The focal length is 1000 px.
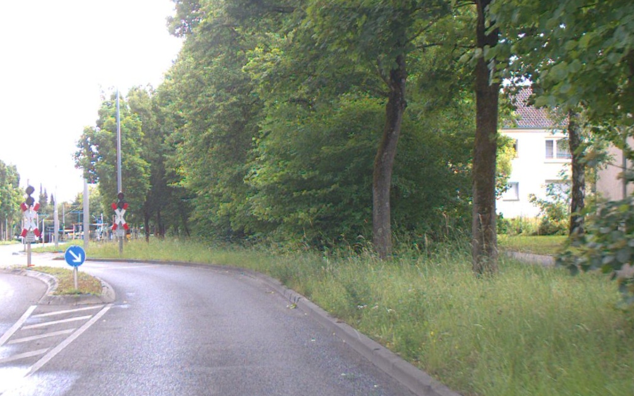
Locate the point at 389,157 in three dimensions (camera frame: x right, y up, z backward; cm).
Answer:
(168, 90, -2356)

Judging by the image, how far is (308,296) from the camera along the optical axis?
17.7 m

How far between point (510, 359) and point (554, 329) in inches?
46.3

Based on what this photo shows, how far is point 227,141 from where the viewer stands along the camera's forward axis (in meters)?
34.9

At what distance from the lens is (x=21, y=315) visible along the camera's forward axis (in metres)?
16.4

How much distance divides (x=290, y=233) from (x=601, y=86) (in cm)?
1683

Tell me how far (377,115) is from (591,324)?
18115mm

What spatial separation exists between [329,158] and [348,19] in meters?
8.15

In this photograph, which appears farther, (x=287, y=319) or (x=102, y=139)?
(x=102, y=139)

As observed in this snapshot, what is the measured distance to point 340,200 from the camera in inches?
1019

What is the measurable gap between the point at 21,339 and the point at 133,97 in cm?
5140

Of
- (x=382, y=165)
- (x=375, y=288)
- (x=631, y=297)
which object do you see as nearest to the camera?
(x=631, y=297)

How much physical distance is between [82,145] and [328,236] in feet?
104

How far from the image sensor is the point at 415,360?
9.85m

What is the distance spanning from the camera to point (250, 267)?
91.6 ft

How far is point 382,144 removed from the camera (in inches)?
929

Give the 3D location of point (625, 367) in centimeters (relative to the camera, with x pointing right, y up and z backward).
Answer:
(235, -124, -780)

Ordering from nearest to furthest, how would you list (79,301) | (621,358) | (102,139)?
(621,358), (79,301), (102,139)

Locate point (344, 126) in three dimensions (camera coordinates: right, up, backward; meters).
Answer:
(0.74, 1.89, -27.73)

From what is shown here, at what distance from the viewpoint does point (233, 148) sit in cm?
3675

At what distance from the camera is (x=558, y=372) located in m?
7.99

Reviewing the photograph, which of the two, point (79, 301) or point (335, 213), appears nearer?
point (79, 301)
